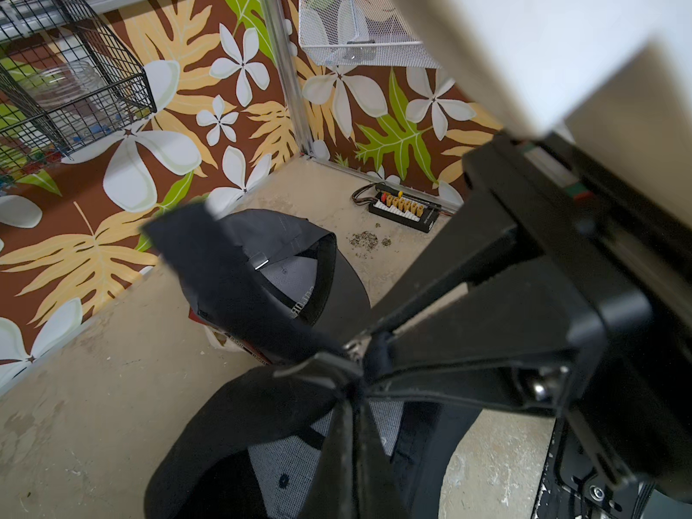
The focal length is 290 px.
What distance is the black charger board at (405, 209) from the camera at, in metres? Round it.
Roughly 0.60 metres.

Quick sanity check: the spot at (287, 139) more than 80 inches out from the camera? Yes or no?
No

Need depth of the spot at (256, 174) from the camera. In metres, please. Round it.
About 0.78 metres.

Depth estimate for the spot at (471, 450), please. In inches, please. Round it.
Somewhere near 14 inches.

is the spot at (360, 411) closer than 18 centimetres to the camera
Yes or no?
Yes

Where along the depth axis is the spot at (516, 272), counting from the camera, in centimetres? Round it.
7 centimetres, roughly.

